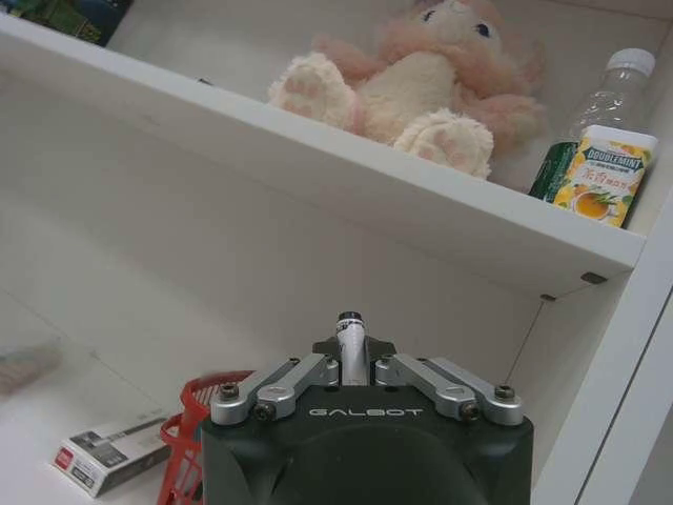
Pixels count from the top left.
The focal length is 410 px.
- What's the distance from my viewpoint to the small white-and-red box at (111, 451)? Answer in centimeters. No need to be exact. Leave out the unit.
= 37
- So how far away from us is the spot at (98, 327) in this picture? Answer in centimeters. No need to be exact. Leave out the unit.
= 59
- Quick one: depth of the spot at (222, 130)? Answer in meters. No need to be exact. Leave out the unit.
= 0.36
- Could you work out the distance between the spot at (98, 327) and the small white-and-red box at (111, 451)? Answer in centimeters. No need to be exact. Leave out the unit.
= 27
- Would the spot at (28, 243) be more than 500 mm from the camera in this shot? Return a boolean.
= True
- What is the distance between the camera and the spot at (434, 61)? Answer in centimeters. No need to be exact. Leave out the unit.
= 40
